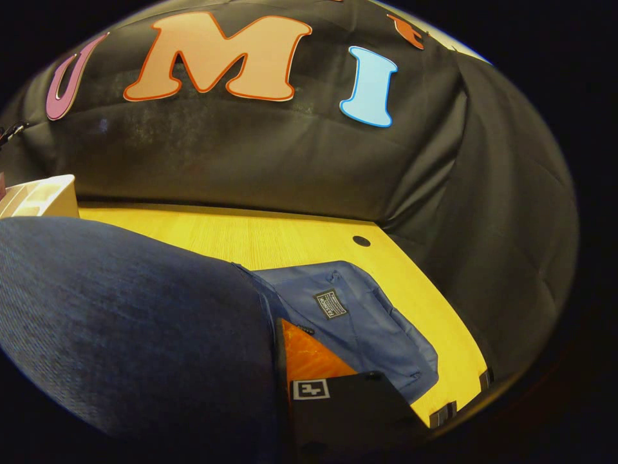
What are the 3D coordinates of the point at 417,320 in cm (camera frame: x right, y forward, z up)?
(22.7, 34.1, -19.4)

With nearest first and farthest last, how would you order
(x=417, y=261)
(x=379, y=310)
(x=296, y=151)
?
(x=379, y=310), (x=296, y=151), (x=417, y=261)

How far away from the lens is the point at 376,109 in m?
0.450

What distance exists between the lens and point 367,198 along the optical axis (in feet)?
2.075

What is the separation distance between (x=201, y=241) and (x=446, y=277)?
866mm

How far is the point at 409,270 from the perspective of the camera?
51.0cm

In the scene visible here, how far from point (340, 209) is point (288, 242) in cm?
23.8

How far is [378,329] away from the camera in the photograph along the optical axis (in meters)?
0.235

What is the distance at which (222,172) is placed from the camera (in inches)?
16.44

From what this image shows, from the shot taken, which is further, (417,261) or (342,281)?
(417,261)

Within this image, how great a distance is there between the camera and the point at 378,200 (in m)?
0.659

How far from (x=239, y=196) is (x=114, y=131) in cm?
36.4

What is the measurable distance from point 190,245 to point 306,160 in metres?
0.344

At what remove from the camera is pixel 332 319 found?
0.826ft

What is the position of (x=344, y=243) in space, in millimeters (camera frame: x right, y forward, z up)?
(93, 542, -33)

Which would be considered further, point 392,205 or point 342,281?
point 392,205

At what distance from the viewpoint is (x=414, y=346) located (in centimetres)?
20.5
